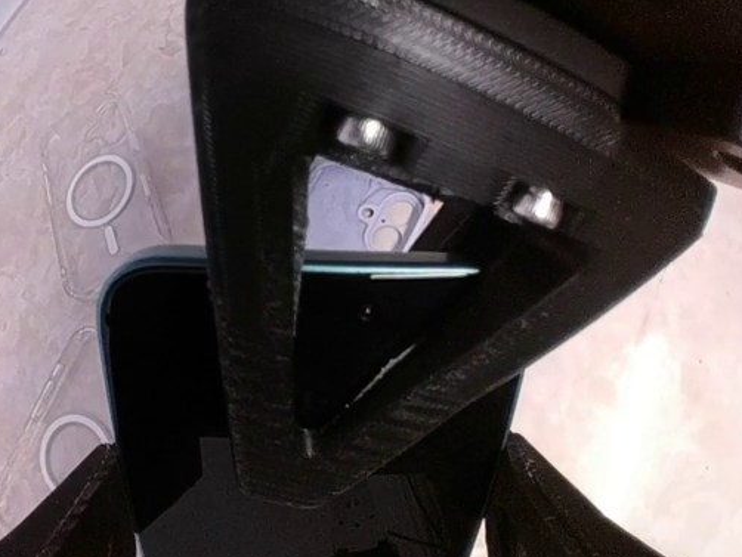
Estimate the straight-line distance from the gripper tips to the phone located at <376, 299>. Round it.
2 in
